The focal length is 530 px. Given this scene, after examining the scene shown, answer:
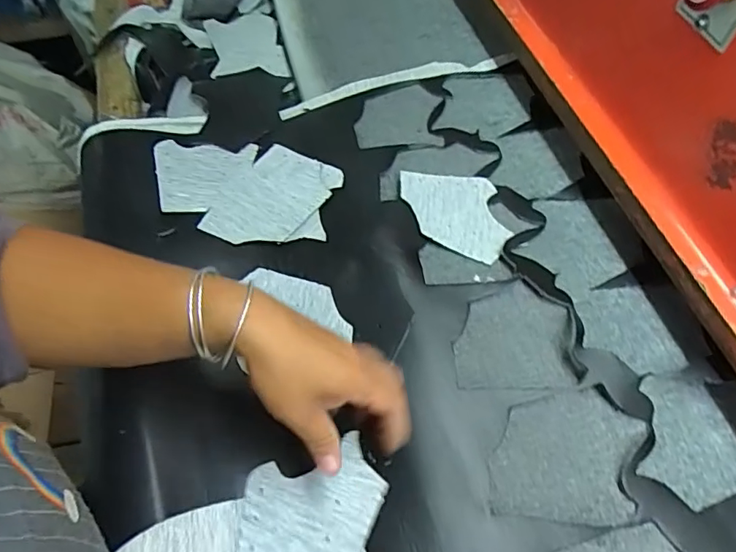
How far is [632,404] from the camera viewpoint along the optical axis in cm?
44.1

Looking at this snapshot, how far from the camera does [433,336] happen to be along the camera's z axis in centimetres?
47.1

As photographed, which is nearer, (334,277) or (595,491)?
(595,491)

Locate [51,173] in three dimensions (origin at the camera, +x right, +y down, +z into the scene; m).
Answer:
(-0.864, -0.280, 1.442)

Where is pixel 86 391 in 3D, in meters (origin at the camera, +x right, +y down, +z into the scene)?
(-0.227, 0.093, 0.426)

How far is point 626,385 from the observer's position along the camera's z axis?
444mm

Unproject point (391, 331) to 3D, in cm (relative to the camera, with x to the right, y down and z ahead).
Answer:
(2.0, 4.9, 46.9)

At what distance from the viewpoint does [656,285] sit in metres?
0.51

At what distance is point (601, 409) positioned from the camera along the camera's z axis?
1.446 feet

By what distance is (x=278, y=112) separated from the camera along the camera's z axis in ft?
2.03

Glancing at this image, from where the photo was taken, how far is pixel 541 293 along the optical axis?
501 millimetres

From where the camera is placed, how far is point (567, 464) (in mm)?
419

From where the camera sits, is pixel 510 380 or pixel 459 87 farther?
pixel 459 87

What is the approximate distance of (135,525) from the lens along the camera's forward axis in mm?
367

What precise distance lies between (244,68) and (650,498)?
63.0cm

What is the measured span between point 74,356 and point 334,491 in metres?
0.21

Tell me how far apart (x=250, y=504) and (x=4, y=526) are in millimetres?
215

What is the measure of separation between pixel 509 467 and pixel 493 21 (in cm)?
53.8

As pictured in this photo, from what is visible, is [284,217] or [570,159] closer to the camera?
[284,217]

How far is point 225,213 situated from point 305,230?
8.2 centimetres

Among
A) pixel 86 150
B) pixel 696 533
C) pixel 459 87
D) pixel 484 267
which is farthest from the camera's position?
pixel 459 87

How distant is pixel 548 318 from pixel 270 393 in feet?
0.89

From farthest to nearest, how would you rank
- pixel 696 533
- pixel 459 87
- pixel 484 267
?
pixel 459 87 > pixel 484 267 > pixel 696 533
